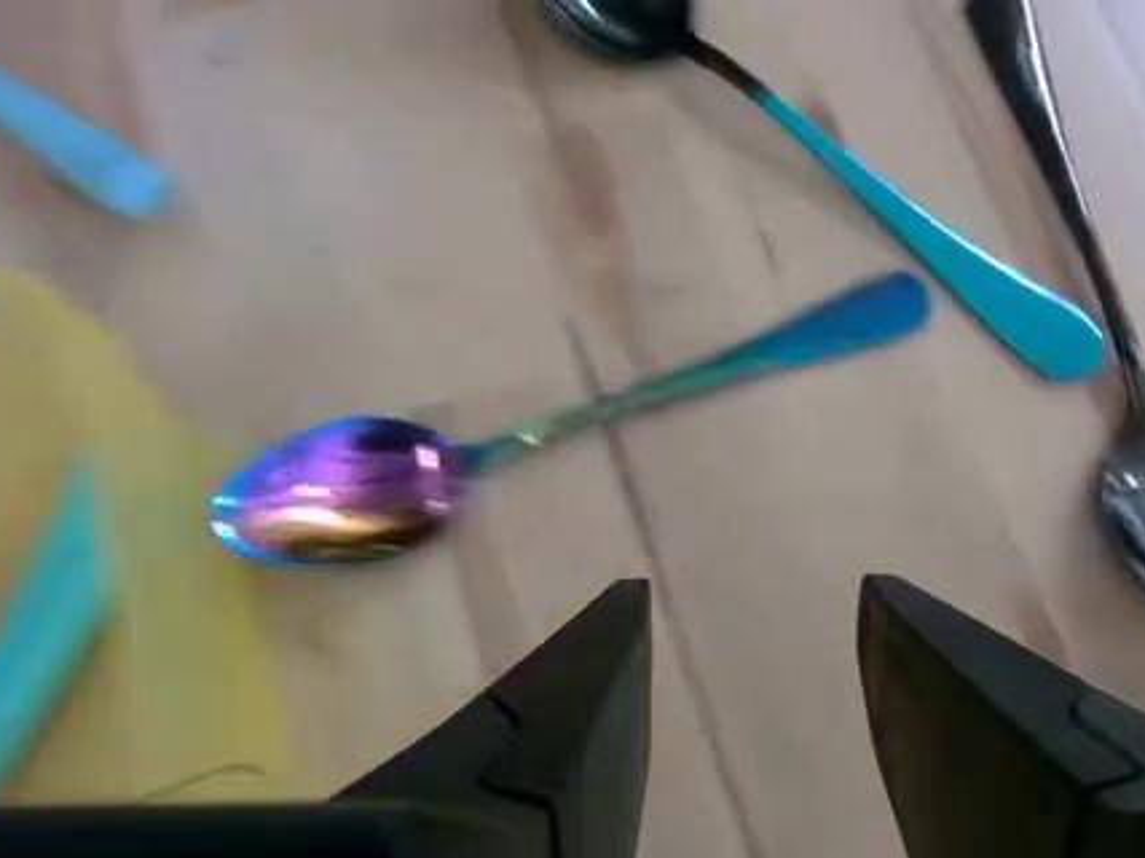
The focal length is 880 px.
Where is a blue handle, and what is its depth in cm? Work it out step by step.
Pixel: (1036, 323)
Opposite edges: (767, 91), (1095, 372)
Size in pixels = √((1095 - 767)² + (372 - 91)²) = 432 px
Physical size ≈ 11.3 cm
Depth = focal length × physical size / size in pixels = 880 × 11.3 / 432 = 23.0 cm
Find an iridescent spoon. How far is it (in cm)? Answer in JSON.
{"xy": [347, 494], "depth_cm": 19.0}
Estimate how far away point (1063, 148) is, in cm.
23.9
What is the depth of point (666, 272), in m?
0.225
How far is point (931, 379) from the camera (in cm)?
22.2
